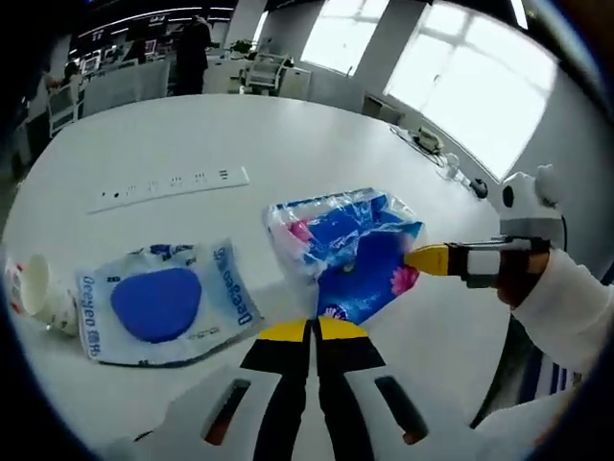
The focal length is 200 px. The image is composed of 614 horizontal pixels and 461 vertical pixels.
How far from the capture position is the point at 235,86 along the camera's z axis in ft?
7.45

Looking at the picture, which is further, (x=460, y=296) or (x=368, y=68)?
(x=368, y=68)

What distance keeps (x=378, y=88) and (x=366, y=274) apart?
2779 millimetres

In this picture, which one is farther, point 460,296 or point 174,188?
point 460,296

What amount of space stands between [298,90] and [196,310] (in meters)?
3.38

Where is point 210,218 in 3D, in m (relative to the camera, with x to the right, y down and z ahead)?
(-0.137, -0.013, 0.249)

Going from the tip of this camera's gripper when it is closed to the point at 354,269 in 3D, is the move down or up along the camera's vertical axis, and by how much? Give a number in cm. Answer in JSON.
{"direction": "up", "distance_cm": 1.9}

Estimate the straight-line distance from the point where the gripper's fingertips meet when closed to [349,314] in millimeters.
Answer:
35

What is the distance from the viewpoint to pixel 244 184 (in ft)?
1.03

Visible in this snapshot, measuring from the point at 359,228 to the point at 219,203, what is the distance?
0.20 m

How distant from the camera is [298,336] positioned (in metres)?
0.08

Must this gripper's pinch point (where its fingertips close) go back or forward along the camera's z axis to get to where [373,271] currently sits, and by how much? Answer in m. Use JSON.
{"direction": "forward", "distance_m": 0.036}

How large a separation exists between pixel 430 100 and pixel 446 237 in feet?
6.93

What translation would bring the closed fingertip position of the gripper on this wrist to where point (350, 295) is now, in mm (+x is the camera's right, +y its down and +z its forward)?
(31, 0, 23)

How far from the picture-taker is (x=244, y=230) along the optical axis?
0.26 m

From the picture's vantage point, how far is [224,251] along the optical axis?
205mm

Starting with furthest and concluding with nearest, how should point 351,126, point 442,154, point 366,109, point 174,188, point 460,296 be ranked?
point 366,109
point 442,154
point 351,126
point 460,296
point 174,188

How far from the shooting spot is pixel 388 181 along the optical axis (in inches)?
20.08

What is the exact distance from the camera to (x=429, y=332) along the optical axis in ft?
0.78

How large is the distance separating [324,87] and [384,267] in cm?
129.0

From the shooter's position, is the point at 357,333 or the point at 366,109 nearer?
the point at 357,333

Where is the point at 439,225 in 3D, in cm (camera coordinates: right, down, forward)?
(34.1, -0.8, 46.7)

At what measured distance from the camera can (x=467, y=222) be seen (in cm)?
58.5

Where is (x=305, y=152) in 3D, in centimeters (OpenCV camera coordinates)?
(-1.7, -17.9, 45.6)

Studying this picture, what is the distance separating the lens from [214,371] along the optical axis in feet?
0.45

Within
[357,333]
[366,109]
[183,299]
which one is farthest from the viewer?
[366,109]

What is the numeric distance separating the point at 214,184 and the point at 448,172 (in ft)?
3.77
